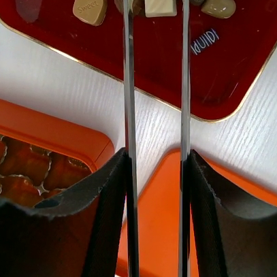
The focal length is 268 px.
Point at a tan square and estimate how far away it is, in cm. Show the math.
Location: (90, 6)
Edges: (74, 2), (105, 12)
Size in the image = √((105 − 74)² + (12 − 2)²) = 33 px
Real size ≈ 2.7 cm
Depth = focal length × real size ÷ size in the image = 268 × 2.7 ÷ 33 = 21.9 cm
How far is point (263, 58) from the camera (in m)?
0.225
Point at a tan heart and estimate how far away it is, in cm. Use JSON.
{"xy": [219, 1], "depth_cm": 21.6}
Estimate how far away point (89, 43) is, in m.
0.245
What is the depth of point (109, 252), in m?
0.087
